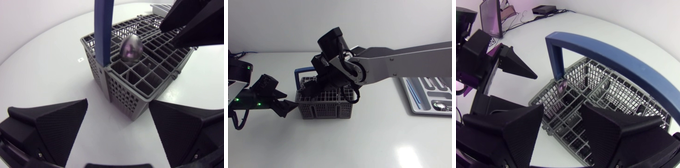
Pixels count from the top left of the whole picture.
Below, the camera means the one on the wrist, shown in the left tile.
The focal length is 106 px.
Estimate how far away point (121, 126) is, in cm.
19.4
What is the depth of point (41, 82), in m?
0.25
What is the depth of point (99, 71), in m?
0.15
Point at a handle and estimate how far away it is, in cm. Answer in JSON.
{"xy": [104, 28], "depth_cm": 8.9}
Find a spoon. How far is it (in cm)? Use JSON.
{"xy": [130, 46], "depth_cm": 11.5}
